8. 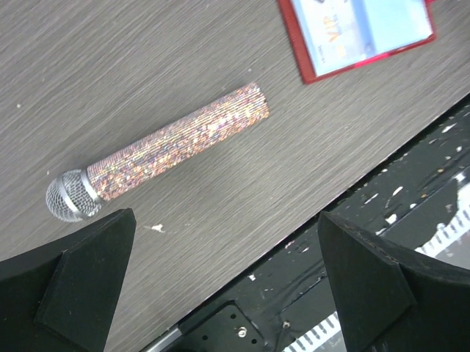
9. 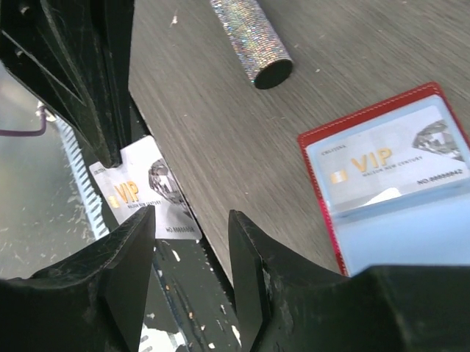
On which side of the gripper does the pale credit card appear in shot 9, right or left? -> Right.
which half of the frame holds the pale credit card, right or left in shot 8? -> Right.
